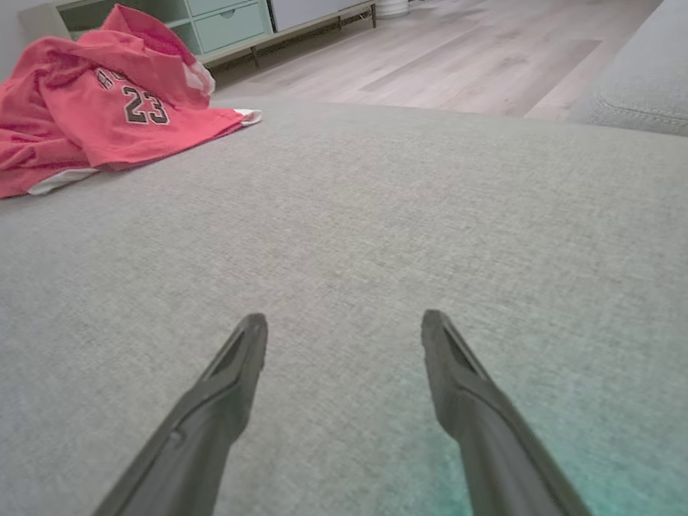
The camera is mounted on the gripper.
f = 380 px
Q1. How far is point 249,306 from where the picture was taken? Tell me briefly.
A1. The depth at point 249,306 is 6.0 inches.

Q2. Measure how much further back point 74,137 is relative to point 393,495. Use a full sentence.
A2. The camera's distance to point 74,137 is greater than its distance to point 393,495 by 8.0 inches.

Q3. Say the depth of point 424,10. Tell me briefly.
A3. Judging by eye, point 424,10 is 120.3 inches from the camera.

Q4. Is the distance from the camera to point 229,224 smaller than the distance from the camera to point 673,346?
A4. no

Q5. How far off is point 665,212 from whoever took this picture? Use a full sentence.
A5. From the viewpoint of this photo, point 665,212 is 6.2 inches away.

